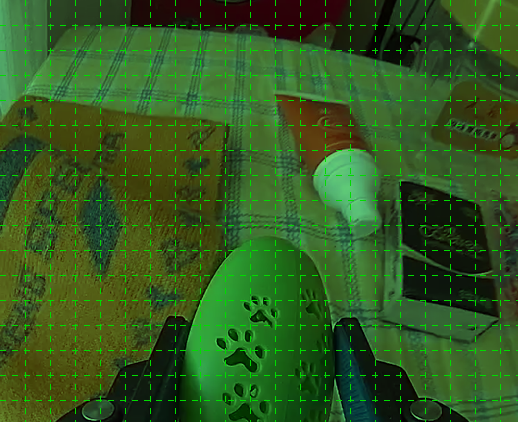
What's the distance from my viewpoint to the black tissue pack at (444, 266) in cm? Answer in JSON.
{"result_cm": 17.8}
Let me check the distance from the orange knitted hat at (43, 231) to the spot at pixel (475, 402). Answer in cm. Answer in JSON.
{"result_cm": 19.2}
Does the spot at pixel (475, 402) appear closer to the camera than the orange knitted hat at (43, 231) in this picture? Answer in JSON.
{"result": false}
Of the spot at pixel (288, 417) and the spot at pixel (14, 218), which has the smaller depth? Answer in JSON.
{"result": "spot at pixel (288, 417)"}
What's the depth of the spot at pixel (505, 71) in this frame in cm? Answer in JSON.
{"result_cm": 20.3}
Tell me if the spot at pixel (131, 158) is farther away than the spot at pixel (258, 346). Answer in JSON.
{"result": true}
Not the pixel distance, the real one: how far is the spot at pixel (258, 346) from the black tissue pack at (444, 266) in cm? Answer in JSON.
{"result_cm": 11.6}
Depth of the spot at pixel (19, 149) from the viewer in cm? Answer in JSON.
{"result_cm": 14.2}
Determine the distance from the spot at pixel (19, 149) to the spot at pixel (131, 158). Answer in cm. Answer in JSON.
{"result_cm": 7.2}
